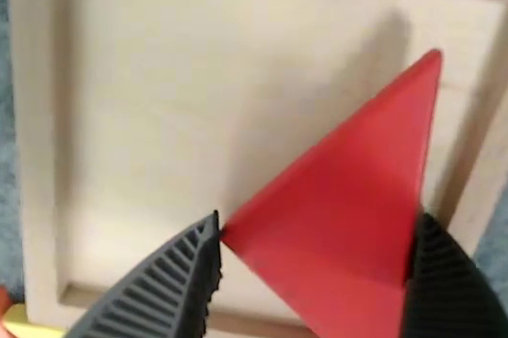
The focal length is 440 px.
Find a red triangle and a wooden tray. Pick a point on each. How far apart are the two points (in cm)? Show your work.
Red triangle: pixel (324, 233), depth ≈ 10.8 cm
Wooden tray: pixel (179, 70), depth ≈ 10.2 cm
Offset in the image plane ≈ 5.2 cm
Depth offset = 10.8 − 10.2 = 0.6 cm
Total distance = √(offset in the image plane² + depth offset²) = √(5.2² + 0.6²) = 5.2 cm
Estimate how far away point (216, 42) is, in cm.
9.9
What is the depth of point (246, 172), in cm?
11.3
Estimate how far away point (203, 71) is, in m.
0.102
